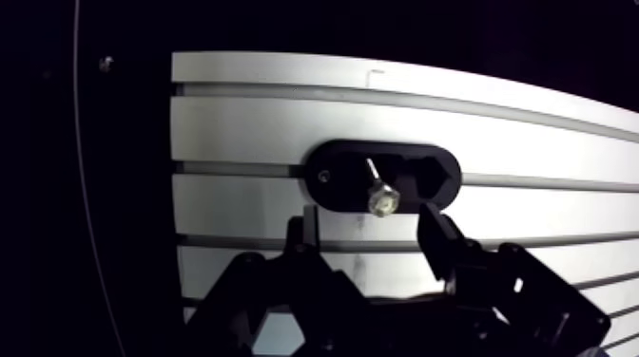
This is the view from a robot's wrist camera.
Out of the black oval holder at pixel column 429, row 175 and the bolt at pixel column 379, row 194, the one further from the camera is the black oval holder.
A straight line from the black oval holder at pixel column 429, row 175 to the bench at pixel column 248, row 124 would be 12.0cm long.
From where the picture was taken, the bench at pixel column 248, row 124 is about 22.3cm away.
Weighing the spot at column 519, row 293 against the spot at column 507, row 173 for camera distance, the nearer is the spot at column 519, row 293.
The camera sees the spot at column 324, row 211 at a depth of 23.7cm.
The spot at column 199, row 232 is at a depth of 23.5cm.
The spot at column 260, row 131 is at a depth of 22.4cm.
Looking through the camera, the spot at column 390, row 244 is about 24.9cm away.
